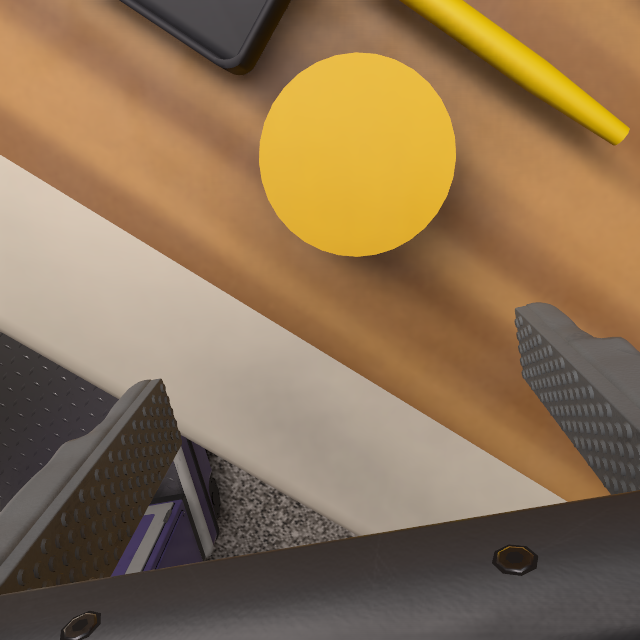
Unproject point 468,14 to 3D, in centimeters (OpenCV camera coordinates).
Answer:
(5.2, -10.7, 20.6)

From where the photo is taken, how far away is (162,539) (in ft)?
3.42

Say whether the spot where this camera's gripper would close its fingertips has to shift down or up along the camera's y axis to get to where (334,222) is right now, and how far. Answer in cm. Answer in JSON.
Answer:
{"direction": "up", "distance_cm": 5.4}

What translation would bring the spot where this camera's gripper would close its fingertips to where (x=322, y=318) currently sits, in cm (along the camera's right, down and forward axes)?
(-0.5, -1.9, 9.4)

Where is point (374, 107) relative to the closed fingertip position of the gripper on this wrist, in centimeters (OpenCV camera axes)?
(1.2, -9.2, 1.8)

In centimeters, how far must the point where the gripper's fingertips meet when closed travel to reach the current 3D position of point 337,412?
11.2

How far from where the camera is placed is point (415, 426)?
29.3 centimetres

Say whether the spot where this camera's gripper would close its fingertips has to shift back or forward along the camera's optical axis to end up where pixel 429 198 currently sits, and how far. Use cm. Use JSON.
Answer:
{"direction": "forward", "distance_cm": 2.7}

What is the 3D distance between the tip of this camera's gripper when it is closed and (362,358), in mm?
100

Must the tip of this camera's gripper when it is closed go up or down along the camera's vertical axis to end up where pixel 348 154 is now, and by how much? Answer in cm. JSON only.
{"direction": "up", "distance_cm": 7.7}

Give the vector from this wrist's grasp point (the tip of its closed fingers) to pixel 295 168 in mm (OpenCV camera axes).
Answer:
(-15, -73, 26)

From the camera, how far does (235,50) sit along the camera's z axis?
0.798 ft

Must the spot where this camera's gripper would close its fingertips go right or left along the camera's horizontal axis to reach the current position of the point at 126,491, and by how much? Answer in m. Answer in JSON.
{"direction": "left", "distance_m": 0.056}

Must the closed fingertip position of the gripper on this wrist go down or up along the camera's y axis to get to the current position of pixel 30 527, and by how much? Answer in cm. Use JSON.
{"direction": "down", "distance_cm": 2.2}

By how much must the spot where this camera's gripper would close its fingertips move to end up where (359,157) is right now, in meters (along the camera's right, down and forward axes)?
(0.008, -0.076, 0.024)

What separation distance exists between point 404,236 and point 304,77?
0.07 meters

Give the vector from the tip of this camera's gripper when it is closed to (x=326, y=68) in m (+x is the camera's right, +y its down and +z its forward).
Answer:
(-0.004, -0.104, 0.015)

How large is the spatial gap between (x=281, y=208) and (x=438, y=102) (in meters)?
0.07

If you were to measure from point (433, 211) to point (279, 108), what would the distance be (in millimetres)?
66

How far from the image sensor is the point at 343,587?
65 mm
